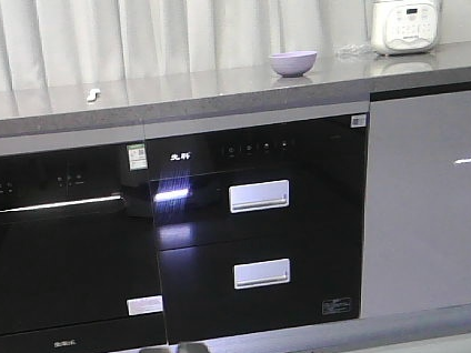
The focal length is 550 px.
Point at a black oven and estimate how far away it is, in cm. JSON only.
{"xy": [259, 205], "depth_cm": 149.7}
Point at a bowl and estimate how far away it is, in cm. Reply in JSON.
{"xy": [288, 63], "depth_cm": 149.7}
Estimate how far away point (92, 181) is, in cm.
141.5
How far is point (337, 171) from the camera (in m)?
1.48
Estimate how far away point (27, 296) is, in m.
1.51
